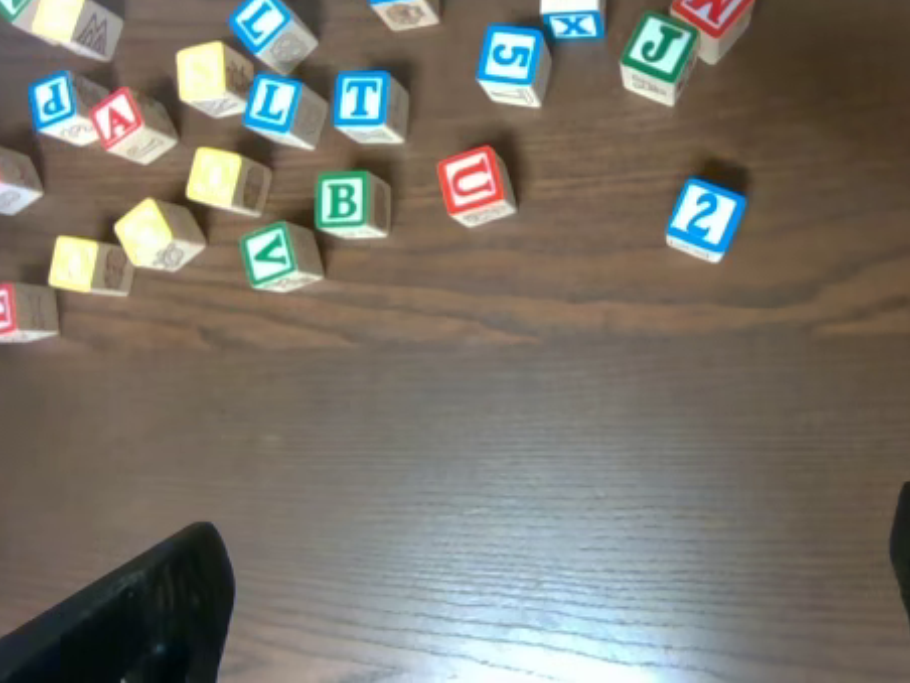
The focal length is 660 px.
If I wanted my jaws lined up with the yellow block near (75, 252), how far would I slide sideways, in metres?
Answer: 0.272 metres to the left
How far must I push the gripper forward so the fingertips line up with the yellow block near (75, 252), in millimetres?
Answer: about 286 millimetres
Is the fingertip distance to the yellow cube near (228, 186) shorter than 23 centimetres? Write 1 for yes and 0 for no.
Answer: 0
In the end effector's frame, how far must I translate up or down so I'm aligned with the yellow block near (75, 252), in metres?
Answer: 0.052 metres down
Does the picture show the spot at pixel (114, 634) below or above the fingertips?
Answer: below
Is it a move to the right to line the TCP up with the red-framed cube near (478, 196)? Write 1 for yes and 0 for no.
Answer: 0
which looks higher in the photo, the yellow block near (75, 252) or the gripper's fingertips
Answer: the yellow block near (75, 252)
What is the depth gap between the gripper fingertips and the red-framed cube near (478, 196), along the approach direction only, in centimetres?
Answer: about 25.5 centimetres
